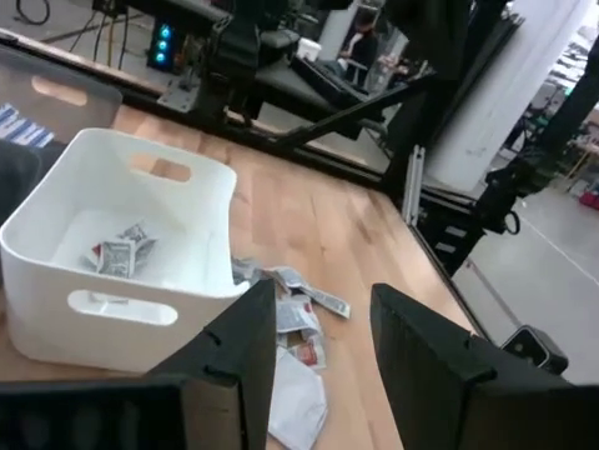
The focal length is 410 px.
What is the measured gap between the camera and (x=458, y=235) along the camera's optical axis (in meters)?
0.846

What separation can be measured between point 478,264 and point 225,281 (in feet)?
9.772

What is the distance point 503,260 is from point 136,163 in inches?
129.86

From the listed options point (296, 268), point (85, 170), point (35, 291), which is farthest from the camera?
point (296, 268)

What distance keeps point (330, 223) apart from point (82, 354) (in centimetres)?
38.8

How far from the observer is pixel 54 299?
210mm

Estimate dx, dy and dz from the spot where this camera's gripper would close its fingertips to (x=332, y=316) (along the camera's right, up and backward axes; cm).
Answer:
(2.4, -6.9, -28.4)

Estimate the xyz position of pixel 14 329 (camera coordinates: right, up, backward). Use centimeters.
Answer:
(-16.6, -6.1, -22.9)

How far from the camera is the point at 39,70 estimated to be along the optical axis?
1.433 feet

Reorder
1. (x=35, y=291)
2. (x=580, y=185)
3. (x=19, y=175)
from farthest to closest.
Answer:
(x=580, y=185), (x=19, y=175), (x=35, y=291)

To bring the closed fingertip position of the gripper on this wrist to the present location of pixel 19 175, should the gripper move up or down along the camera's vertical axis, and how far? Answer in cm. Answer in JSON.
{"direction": "up", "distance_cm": 5.5}

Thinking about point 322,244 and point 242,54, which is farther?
point 242,54

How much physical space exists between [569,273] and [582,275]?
0.168 metres

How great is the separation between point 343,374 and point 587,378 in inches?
97.84

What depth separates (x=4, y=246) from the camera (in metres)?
0.196

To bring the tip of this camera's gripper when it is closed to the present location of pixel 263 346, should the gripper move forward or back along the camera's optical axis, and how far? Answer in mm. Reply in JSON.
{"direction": "back", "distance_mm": 31}

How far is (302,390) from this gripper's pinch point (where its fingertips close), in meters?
0.210

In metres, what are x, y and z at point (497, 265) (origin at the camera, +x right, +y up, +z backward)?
(1.491, -0.307, -3.062)

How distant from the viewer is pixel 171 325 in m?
0.235

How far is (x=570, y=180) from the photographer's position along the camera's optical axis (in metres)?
4.526

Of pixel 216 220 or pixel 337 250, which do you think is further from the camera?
pixel 337 250

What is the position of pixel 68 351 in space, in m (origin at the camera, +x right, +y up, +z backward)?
(-0.138, -0.076, -0.236)

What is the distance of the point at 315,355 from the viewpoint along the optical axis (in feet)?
1.100

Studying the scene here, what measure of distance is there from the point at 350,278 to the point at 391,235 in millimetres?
180

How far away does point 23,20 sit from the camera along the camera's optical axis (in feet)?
12.095

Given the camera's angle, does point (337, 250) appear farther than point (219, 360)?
Yes

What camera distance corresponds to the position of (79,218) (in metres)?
0.361
